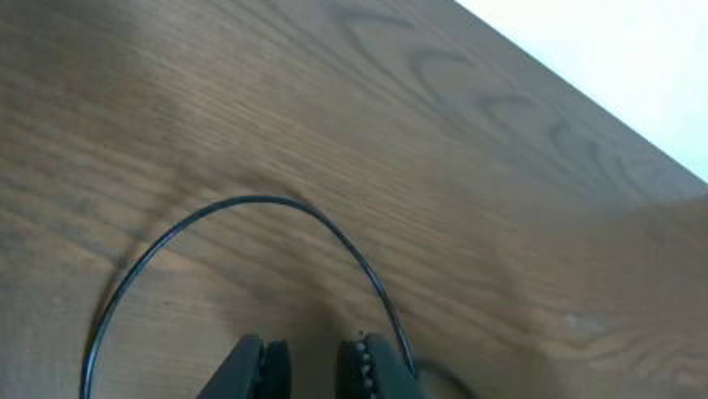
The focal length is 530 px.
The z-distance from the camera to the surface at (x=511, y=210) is 0.56 m.
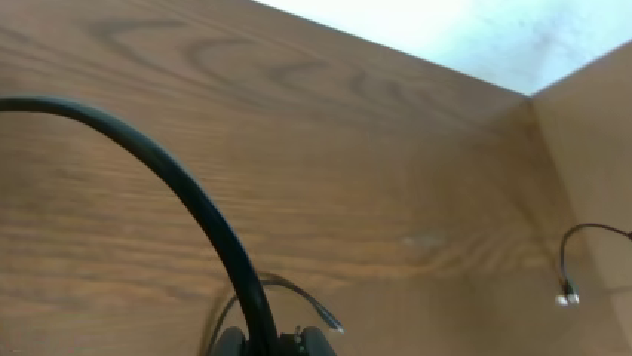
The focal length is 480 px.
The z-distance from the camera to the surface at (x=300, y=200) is 0.50 m.
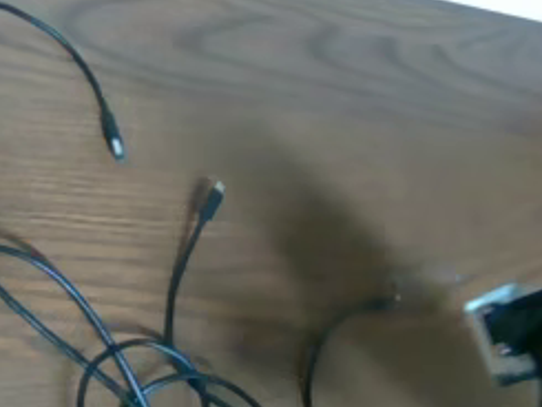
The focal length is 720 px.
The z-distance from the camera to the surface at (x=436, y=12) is 0.81 m.
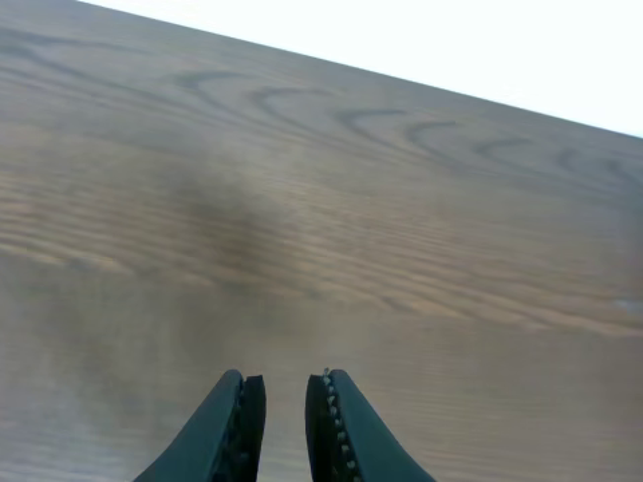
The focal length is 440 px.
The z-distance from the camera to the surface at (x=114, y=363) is 0.34 m.
